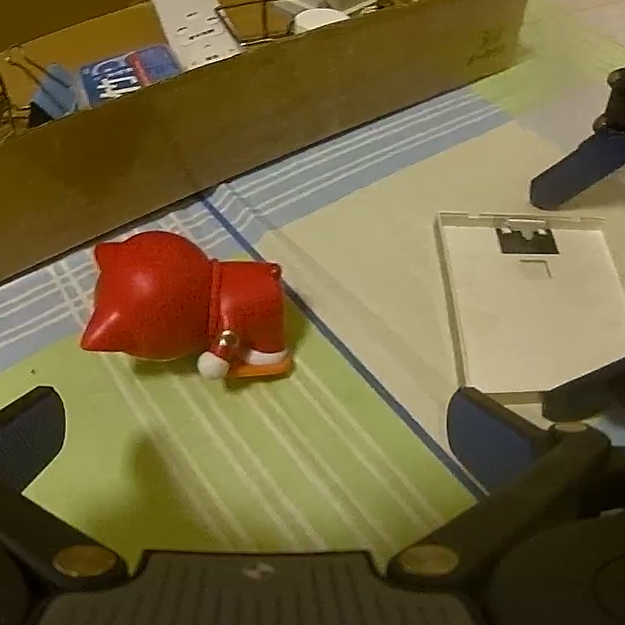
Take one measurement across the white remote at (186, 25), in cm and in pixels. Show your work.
True size ≈ 3.8 cm
Opposite edges: (164, 35), (222, 11)
Size in the image = √((222 − 164)² + (35 − 11)²) = 63 px
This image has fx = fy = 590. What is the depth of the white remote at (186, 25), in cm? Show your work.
Distance = focal length × true size / size in the image = 590 × 3.8 / 63 = 35.6 cm
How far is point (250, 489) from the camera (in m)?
0.178
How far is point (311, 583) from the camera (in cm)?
5.7
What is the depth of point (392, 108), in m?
0.298
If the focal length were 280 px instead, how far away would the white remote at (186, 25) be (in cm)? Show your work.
Distance = focal length × true size / size in the image = 280 × 3.8 / 63 = 16.9 cm
